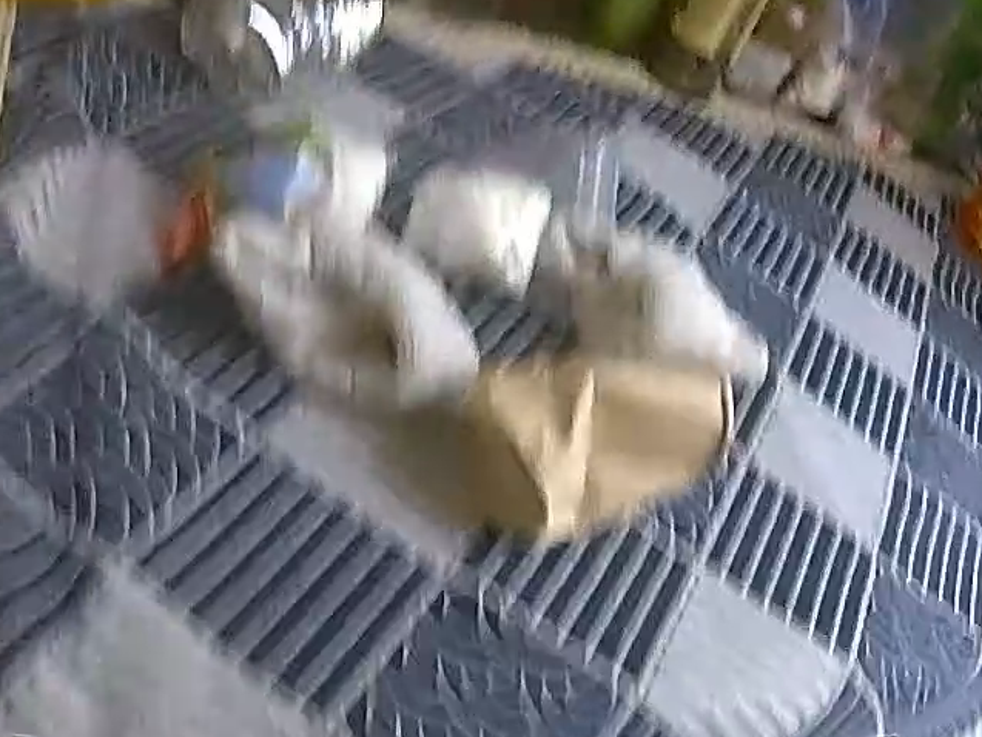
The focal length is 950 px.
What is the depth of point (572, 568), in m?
0.328
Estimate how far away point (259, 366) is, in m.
0.326
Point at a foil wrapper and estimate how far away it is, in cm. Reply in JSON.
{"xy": [245, 36], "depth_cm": 37.9}
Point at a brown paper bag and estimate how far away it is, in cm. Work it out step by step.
Location: (580, 440)
Edges: (469, 454), (726, 434)
Size in the image = √((726 − 469)² + (454 − 434)²) = 258 px
Actual size ≈ 8.9 cm
Depth = focal length × actual size / size in the image = 950 × 8.9 / 258 = 32.8 cm
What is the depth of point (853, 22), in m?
0.627
